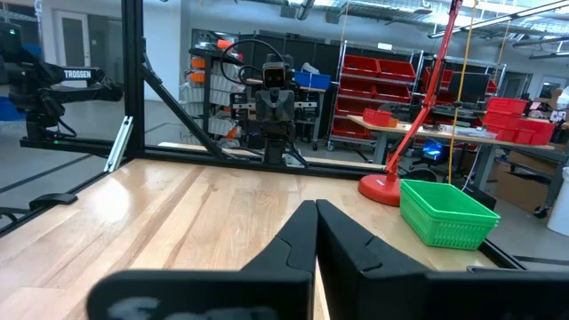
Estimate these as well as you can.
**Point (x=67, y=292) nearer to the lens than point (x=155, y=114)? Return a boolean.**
True

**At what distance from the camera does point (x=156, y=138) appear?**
It's 10.9 ft away.

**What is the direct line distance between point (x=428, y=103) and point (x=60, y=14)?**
roughly 16.6 ft

